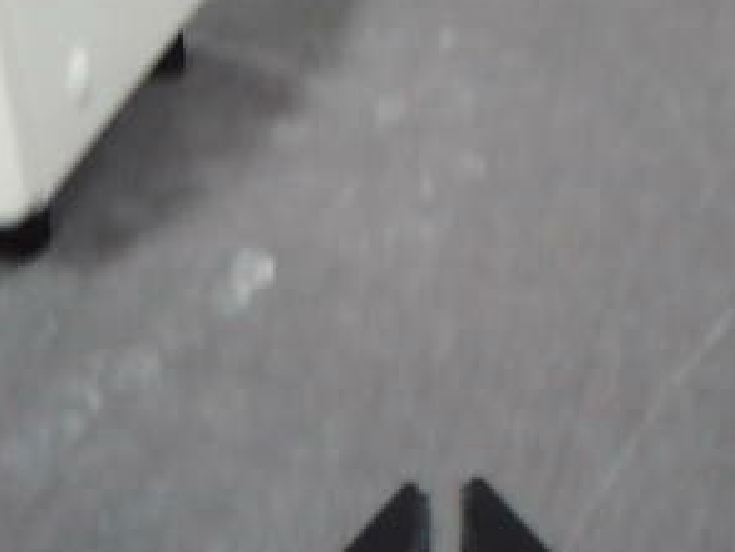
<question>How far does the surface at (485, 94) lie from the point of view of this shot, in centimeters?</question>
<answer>~48.5 centimeters</answer>
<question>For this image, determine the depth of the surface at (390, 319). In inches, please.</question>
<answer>~13.8 inches</answer>
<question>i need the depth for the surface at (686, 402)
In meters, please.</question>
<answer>~0.319 meters</answer>
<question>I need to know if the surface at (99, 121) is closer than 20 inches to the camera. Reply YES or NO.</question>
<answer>YES</answer>
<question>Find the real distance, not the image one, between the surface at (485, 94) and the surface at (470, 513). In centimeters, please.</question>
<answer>~38.8 centimeters</answer>
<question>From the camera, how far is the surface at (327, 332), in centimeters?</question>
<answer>~34.6 centimeters</answer>
